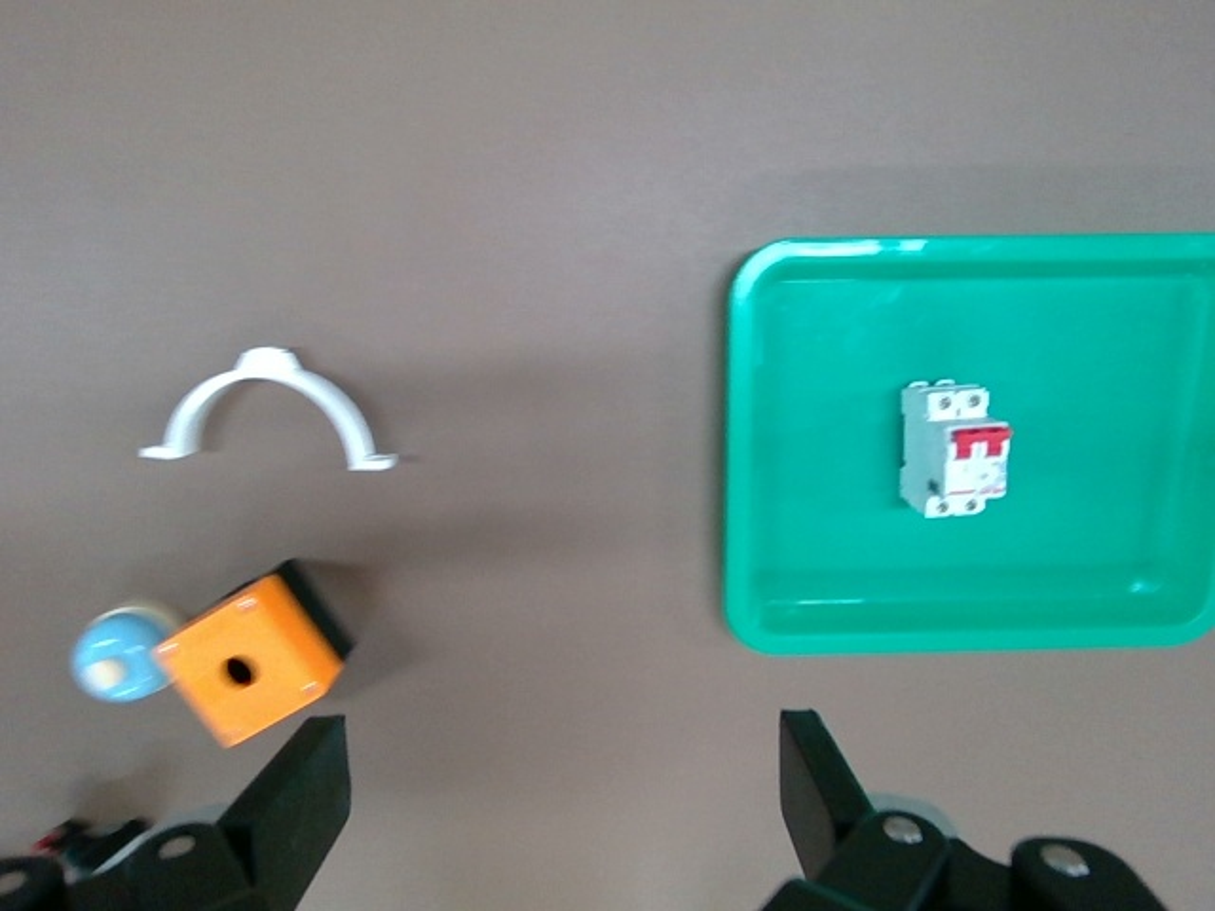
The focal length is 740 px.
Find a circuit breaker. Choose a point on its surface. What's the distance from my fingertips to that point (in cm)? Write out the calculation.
Where the fingertips would meet: pixel (563, 725), depth ~ 16.4 cm
Circuit breaker: pixel (955, 446), depth ~ 41.1 cm
Forward = object depth - fingertip depth = 41.1 - 16.4 = 24.7 cm
Right of the fingertips ~ 20.4 cm
Down from the fingertips ~ -6.6 cm
Distance = sqrt(forward**2 + right**2 + down**2) = sqrt(24.7**2 + 20.4**2 + (-6.6)**2) = 32.7 cm
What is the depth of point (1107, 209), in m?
0.447
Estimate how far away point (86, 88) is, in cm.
42.5
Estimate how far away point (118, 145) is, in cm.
43.2
